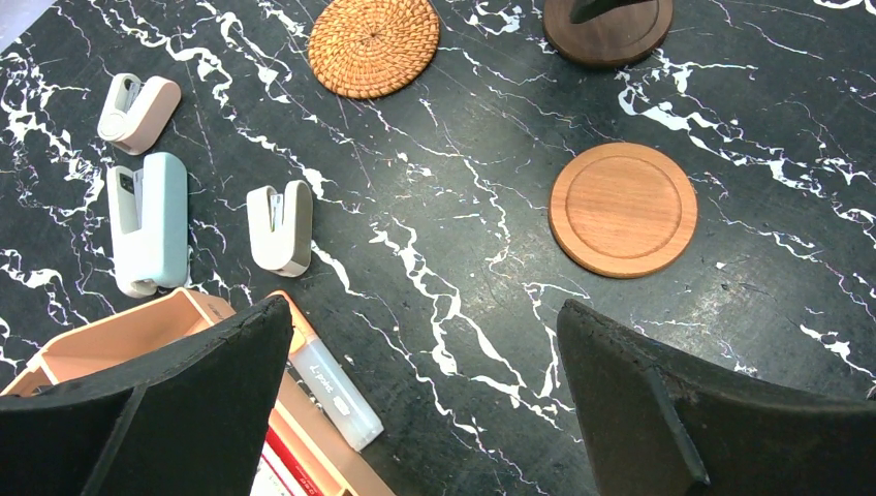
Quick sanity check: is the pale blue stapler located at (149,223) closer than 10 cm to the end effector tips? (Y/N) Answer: N.
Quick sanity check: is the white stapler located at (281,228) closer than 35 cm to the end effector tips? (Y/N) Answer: Y.
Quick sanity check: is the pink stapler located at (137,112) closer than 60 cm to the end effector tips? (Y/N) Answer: Y.
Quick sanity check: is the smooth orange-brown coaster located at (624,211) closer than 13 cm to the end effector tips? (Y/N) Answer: N.
